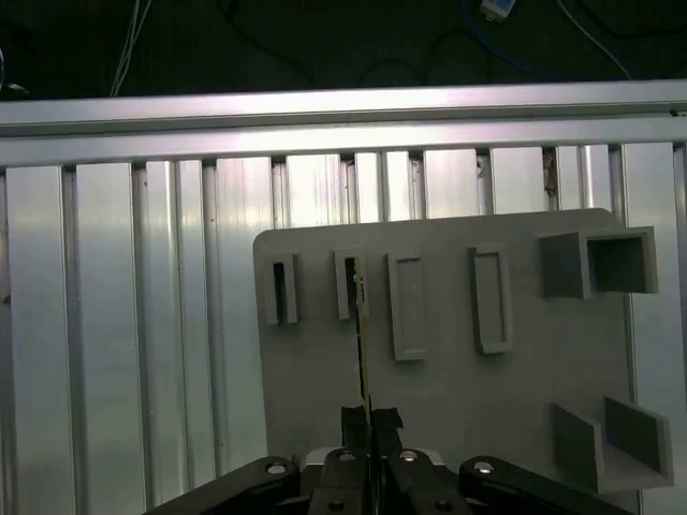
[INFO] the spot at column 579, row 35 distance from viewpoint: 43.9 inches.
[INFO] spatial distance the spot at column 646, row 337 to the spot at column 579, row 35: 46.1 inches.
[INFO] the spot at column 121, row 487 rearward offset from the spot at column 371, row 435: 3.7 inches.
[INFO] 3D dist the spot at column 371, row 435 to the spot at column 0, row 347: 8.9 inches.
